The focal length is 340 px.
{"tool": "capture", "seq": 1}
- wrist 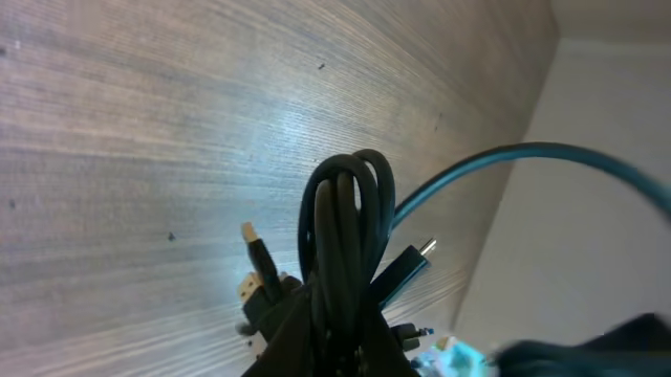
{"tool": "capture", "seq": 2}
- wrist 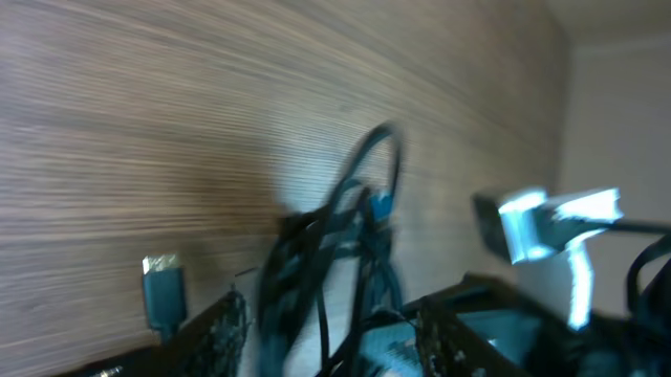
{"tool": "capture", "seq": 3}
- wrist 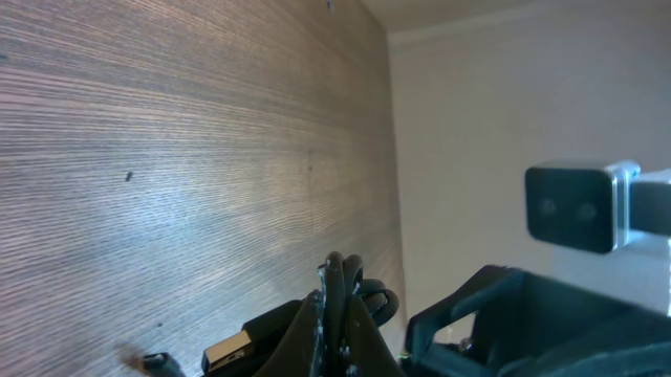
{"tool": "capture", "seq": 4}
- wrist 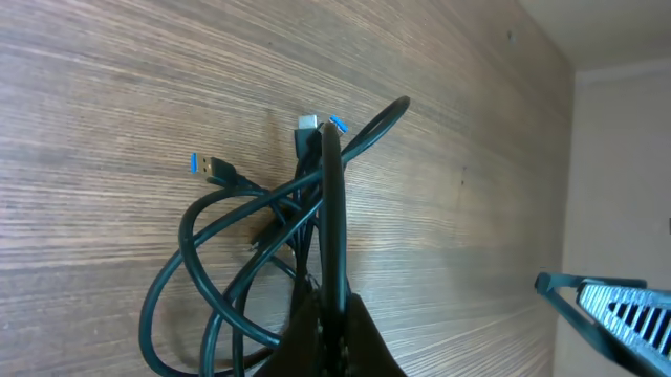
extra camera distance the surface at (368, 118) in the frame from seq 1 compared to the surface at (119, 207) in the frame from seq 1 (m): 0.15
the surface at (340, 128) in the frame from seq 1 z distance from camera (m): 0.34
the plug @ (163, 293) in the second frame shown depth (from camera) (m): 0.19
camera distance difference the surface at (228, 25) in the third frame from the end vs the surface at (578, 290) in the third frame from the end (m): 0.03
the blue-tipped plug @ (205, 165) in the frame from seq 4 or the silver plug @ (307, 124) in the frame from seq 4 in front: blue-tipped plug
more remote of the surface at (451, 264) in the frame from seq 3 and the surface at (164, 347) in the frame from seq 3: surface at (451, 264) in the frame from seq 3
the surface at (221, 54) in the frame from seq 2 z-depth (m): 0.20
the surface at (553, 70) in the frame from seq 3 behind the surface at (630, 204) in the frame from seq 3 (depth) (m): 0.55
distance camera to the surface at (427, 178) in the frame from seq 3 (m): 0.83
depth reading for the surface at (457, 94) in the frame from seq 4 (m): 0.42
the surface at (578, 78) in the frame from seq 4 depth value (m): 0.74
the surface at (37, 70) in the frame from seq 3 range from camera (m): 0.17
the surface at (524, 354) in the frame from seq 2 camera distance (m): 0.17
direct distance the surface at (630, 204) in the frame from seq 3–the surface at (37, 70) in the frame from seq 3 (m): 0.29
